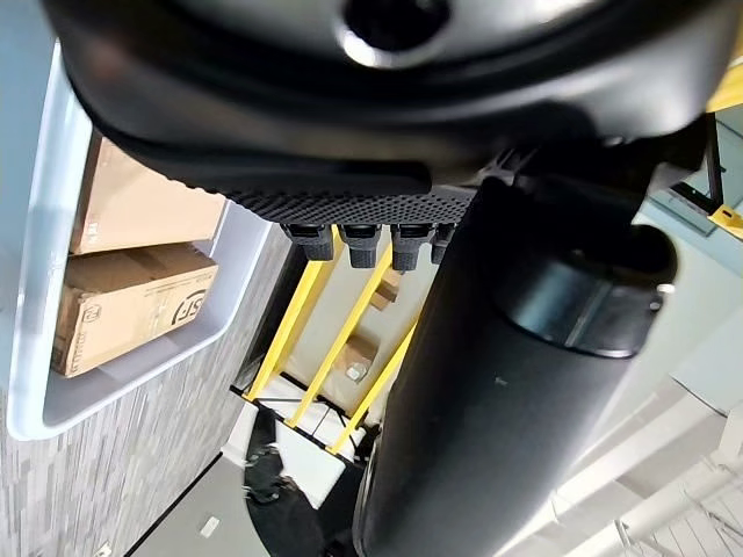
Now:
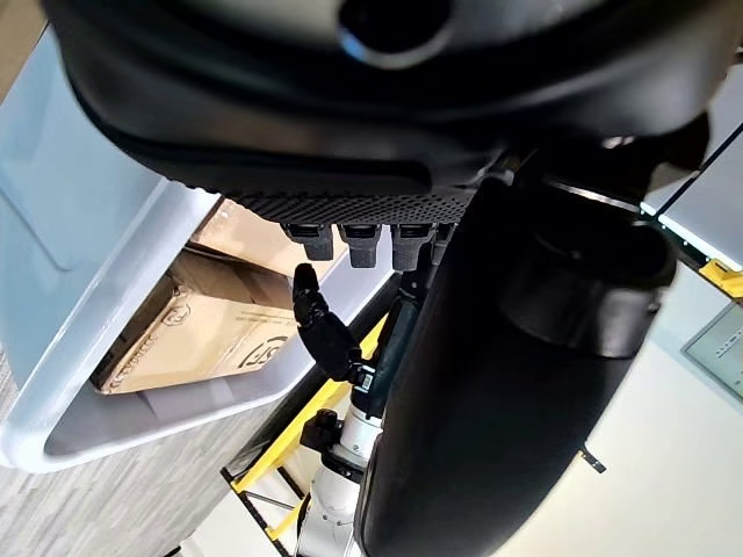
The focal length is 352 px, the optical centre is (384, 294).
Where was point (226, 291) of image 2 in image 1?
[126, 280]
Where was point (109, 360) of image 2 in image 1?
[60, 355]
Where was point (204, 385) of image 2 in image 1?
[148, 347]
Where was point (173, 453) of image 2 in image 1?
[178, 387]
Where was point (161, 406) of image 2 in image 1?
[118, 372]
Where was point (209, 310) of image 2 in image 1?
[117, 300]
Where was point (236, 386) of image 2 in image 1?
[178, 338]
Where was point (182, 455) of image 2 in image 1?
[187, 387]
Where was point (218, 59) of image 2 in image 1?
on the gripper
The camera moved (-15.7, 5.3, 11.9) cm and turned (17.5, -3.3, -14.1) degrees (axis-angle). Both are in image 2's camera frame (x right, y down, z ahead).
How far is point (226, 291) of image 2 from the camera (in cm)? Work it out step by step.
Same point in image 1: (126, 280)
Lens distortion: small
With the camera's turn undone = (126, 280) rotated by (-17.5, 3.3, 14.1) degrees = (152, 328)
Parallax in x = 152 - 226 = -74 px
Pixels from centre = 152 - 384 = -232 px
Depth = (focal length · move right - pixels from centre · move ahead) / parallax = (352 · (-15.7) - (-232) · 11.9) / (-74) = (-5526.4 - (-2760.8)) / (-74) = -2765.6 / (-74) = 37.4 cm
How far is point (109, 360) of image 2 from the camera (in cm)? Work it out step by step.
Same point in image 1: (60, 355)
Lens distortion: small
With the camera's turn undone = (60, 355) rotated by (-17.5, 3.3, 14.1) degrees = (58, 384)
Parallax in x = 58 - 109 = -51 px
Pixels from centre = 58 - 384 = -326 px
Depth = (focal length · move right - pixels from centre · move ahead) / parallax = (352 · (-15.7) - (-326) · 11.9) / (-51) = (-5526.4 - (-3879.4)) / (-51) = -1647 / (-51) = 32.3 cm
